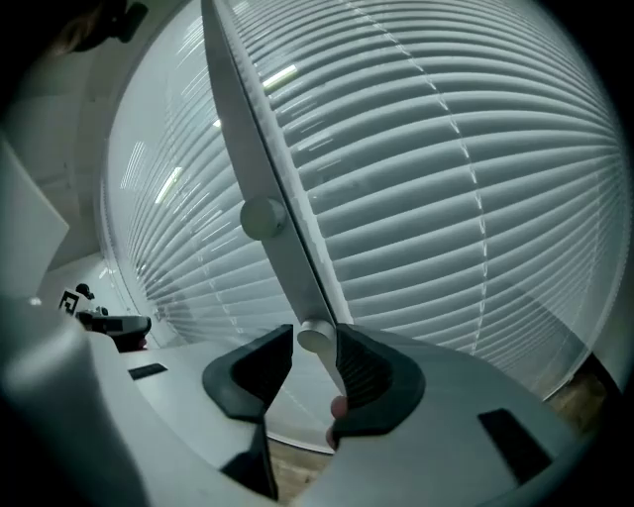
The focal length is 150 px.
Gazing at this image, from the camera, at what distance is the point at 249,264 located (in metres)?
0.165

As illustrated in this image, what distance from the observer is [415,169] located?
8.7 cm

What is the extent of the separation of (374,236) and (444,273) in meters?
0.067

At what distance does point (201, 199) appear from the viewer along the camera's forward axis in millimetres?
162

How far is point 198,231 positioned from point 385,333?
260mm

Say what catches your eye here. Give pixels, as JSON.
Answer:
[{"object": "small pale round knob", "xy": [315, 337]}]

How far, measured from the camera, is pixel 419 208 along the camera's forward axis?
0.094 m

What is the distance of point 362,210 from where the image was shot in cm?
10.5

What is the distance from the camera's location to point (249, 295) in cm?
17.9

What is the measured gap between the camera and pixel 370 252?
11.7cm

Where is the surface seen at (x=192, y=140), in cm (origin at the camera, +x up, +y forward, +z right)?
(15.2, 14.0, -16.7)

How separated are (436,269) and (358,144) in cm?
11.6

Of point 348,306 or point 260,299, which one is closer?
point 348,306

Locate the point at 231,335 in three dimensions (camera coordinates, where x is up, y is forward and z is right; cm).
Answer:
(-14.8, 22.3, -14.8)

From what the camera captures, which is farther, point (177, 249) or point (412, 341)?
point (177, 249)

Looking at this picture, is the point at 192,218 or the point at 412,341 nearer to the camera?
the point at 412,341

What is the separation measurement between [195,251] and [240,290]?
9.9 centimetres

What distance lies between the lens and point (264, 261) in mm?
156
